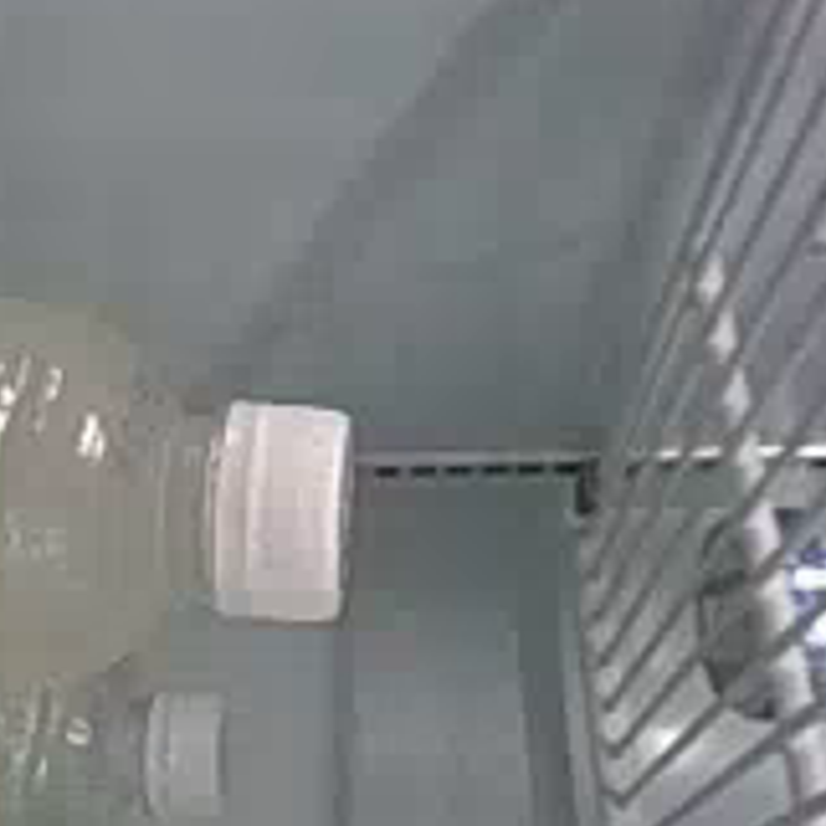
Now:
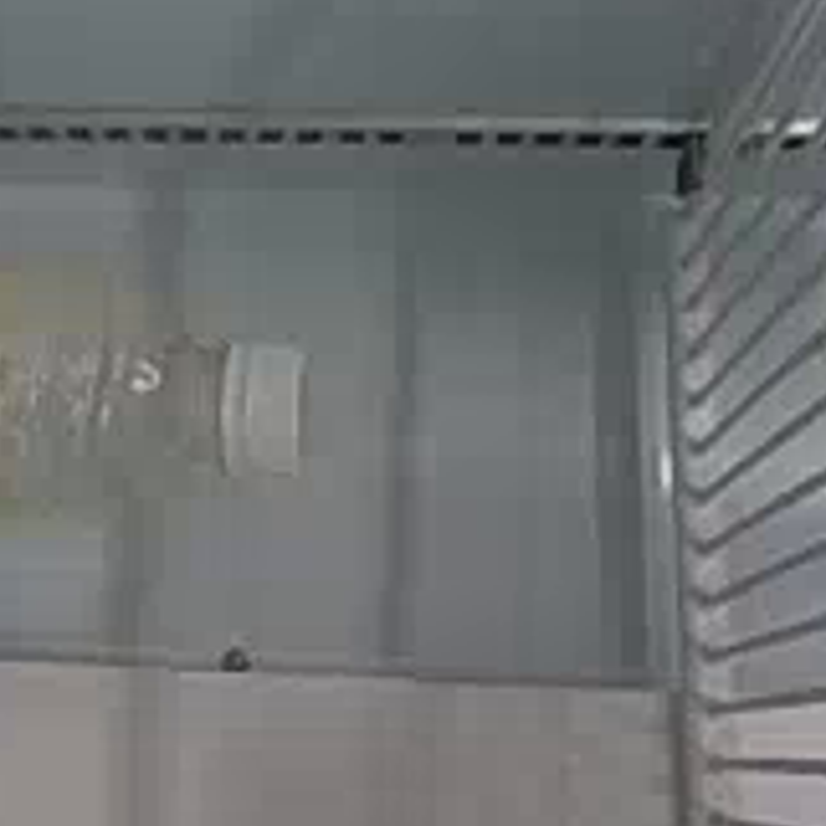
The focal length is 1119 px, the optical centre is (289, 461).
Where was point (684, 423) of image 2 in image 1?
[601, 727]
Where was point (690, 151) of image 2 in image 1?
[584, 478]
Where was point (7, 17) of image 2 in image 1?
out of view
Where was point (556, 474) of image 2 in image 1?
[490, 779]
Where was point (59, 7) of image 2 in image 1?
hidden
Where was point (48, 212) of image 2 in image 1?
hidden
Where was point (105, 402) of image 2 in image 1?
[41, 759]
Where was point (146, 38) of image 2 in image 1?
hidden
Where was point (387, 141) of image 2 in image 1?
hidden
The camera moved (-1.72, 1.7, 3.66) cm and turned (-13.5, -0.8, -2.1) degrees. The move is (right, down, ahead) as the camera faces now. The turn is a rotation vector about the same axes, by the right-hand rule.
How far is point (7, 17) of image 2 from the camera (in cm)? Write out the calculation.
Same point in image 1: out of view, so can't triangulate
Depth ≈ 34.6 cm
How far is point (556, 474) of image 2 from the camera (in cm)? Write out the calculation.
Same point in image 1: (490, 779)
Lens distortion: small
Corrected for the turn = (490, 779) rotated by (13.5, 0.8, 2.1) degrees = (492, 515)
Parallax in x = 492 - 556 = -64 px
Pixels from centre = 492 - 289 = 203 px
Depth = (focal length · move right - pixels from centre · move ahead) / parallax = (1119 · (-1.72) - 203 · 3.66) / (-64) = (-1924.68 - 742.98) / (-64) = -2667.66 / (-64) = 41.7 cm
